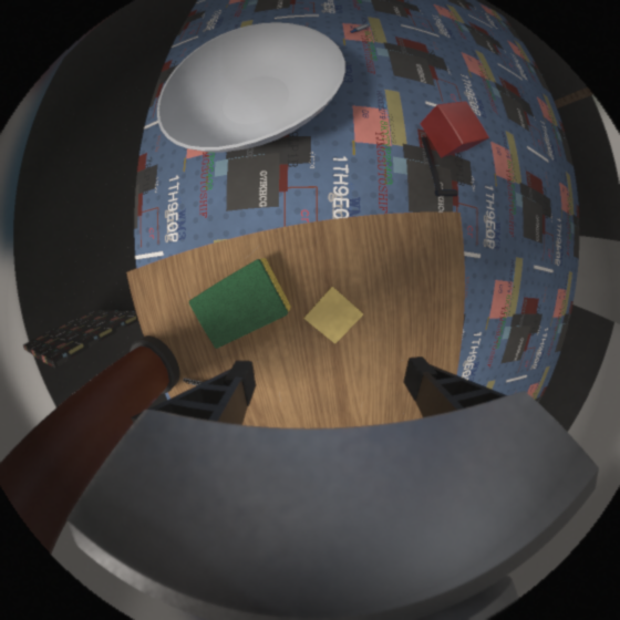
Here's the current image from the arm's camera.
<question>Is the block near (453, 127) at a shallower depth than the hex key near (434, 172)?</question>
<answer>yes</answer>
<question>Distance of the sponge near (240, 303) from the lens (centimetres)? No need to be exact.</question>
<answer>About 21 centimetres from the camera.</answer>
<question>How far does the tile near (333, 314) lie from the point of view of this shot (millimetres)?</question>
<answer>It's about 239 millimetres away.</answer>
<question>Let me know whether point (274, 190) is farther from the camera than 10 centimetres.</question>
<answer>yes</answer>
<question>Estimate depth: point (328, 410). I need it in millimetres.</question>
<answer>Around 280 millimetres.</answer>
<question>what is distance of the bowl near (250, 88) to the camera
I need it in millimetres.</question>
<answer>That's 163 millimetres.</answer>
